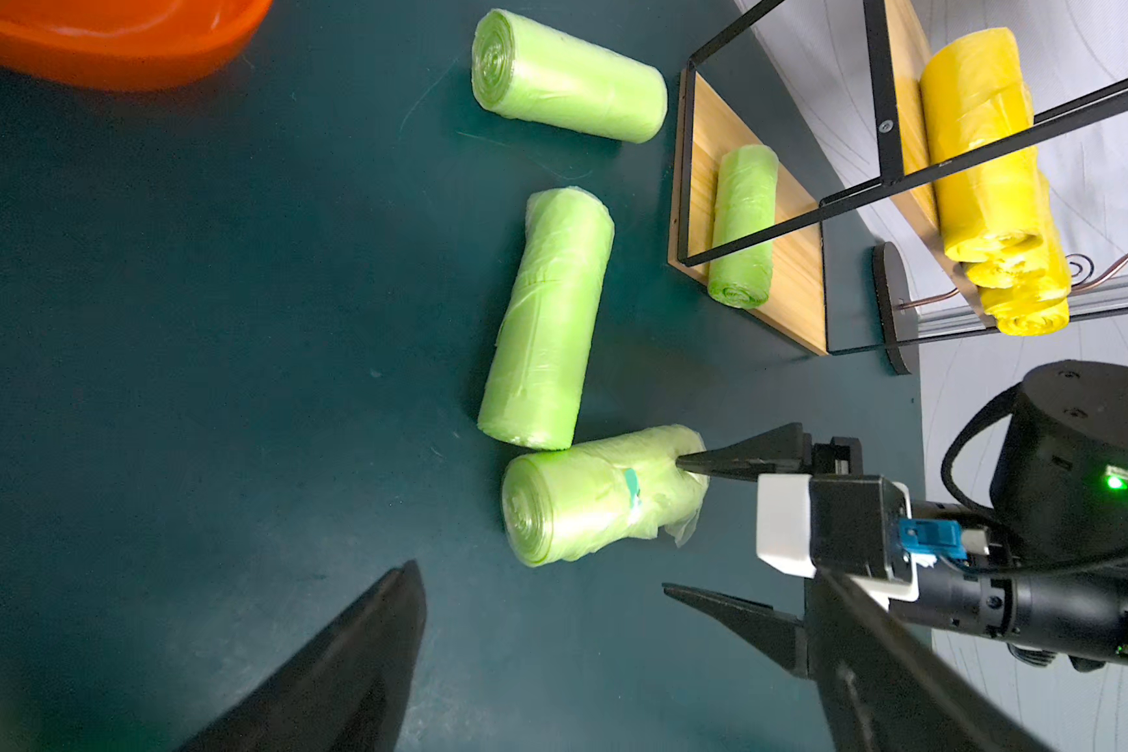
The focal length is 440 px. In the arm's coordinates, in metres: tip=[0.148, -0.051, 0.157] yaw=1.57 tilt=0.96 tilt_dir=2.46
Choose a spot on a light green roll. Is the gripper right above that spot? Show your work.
Light green roll: pixel (531, 403)
Where the gripper would land: (402, 520)
Error right in the picture ~ 0.045 m
Error up in the picture ~ 0.052 m
Picture right, in the arm's axes = (cos(yaw), sin(yaw)) = (cos(1.57), sin(1.57)) = (0.001, 1.000)
Picture up, in the arm's axes = (-sin(yaw), cos(yaw)) = (-1.000, 0.001)
Move = error right * picture right + error up * picture up = 0.045 * (0.001, 1.000) + 0.052 * (-1.000, 0.001) = (-0.052, 0.045) m
New position = tip + move = (0.148, -0.051) + (-0.052, 0.045) = (0.096, -0.006) m
Length of the move = sqrt((-0.052)**2 + 0.045**2) = 0.069 m
Lined up (within 0.02 m)? 0.069 >= 0.02, so no
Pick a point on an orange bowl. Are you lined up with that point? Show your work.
Orange bowl: pixel (153, 18)
Where the gripper would land: (402, 520)
Error right in the picture ~ -0.109 m
Error up in the picture ~ 0.179 m
Picture right, in the arm's axes = (cos(yaw), sin(yaw)) = (cos(1.57), sin(1.57)) = (0.001, 1.000)
Picture up, in the arm's axes = (-sin(yaw), cos(yaw)) = (-1.000, 0.001)
Move = error right * picture right + error up * picture up = -0.109 * (0.001, 1.000) + 0.179 * (-1.000, 0.001) = (-0.179, -0.109) m
New position = tip + move = (0.148, -0.051) + (-0.179, -0.109) = (-0.031, -0.160) m
Length of the move = sqrt((-0.179)**2 + (-0.109)**2) = 0.210 m
Lined up (within 0.02 m)? 0.210 >= 0.02, so no
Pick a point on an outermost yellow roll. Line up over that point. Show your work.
Outermost yellow roll: pixel (973, 89)
Where the gripper would land: (402, 520)
Error right in the picture ~ 0.252 m
Error up in the picture ~ 0.234 m
Picture right, in the arm's axes = (cos(yaw), sin(yaw)) = (cos(1.57), sin(1.57)) = (0.001, 1.000)
Picture up, in the arm's axes = (-sin(yaw), cos(yaw)) = (-1.000, 0.001)
Move = error right * picture right + error up * picture up = 0.252 * (0.001, 1.000) + 0.234 * (-1.000, 0.001) = (-0.234, 0.252) m
New position = tip + move = (0.148, -0.051) + (-0.234, 0.252) = (-0.086, 0.201) m
Length of the move = sqrt((-0.234)**2 + 0.252**2) = 0.344 m
Lined up to begin with (within 0.02 m)? 0.344 >= 0.02, so no
